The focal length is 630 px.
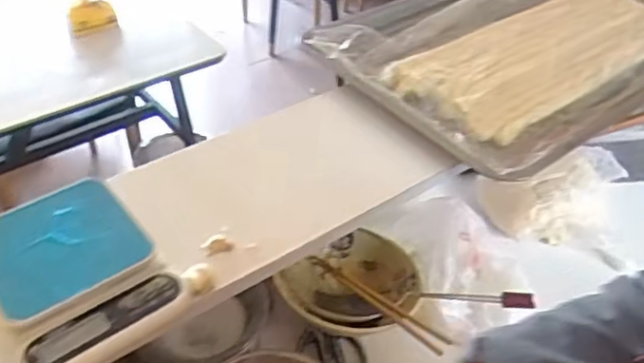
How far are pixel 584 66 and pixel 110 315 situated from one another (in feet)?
2.160

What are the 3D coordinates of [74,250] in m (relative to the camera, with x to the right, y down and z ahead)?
(-0.217, 0.060, 0.558)

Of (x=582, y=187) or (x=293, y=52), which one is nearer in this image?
(x=582, y=187)

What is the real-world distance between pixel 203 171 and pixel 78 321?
206 millimetres

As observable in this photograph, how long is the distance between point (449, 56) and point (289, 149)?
26.6cm

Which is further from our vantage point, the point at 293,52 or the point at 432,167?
the point at 293,52

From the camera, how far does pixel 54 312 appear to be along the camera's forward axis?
20.25 inches

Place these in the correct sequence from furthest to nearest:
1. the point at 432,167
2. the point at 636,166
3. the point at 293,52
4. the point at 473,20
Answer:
the point at 293,52 → the point at 636,166 → the point at 473,20 → the point at 432,167

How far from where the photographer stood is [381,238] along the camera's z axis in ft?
2.869

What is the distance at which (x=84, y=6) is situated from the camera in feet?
4.428

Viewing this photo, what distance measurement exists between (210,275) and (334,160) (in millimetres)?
199

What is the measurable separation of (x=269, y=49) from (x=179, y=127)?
3.337 ft

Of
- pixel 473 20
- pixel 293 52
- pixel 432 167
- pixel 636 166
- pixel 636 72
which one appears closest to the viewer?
pixel 432 167

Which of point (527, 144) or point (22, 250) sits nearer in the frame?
point (22, 250)

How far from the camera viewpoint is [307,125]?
27.83 inches

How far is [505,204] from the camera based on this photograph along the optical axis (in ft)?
3.003

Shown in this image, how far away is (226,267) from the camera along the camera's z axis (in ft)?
1.908

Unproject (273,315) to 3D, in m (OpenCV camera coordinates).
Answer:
(-0.065, 0.176, 0.844)

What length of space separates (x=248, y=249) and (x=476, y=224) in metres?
0.405

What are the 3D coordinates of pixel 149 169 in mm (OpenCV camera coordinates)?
(-183, -13, 671)

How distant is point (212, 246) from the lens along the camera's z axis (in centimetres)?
59.8

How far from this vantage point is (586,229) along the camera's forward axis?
903 millimetres

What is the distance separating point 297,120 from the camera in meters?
0.710
